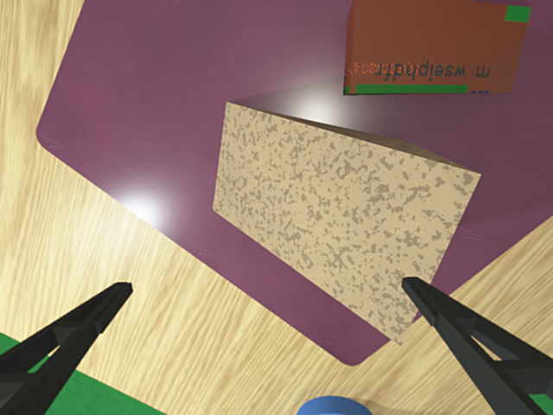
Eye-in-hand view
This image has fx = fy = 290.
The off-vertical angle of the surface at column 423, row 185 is 52°.
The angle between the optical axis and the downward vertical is 21°.
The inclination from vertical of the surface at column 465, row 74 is 65°.
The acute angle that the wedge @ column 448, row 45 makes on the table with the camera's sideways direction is 1°.
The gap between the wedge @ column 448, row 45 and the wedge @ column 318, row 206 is 0.8 in.
